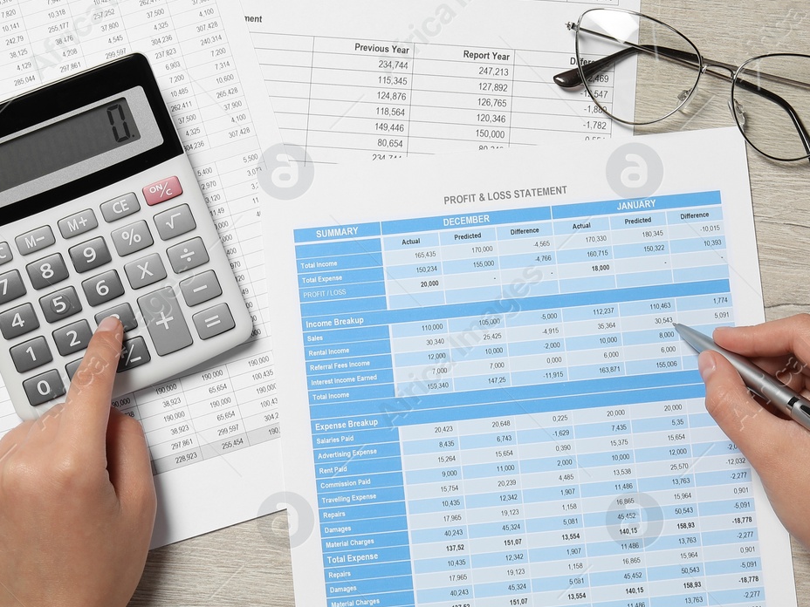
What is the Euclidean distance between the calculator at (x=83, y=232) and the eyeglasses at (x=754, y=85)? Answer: 301 millimeters
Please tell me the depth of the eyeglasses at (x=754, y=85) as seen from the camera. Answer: 449 millimeters
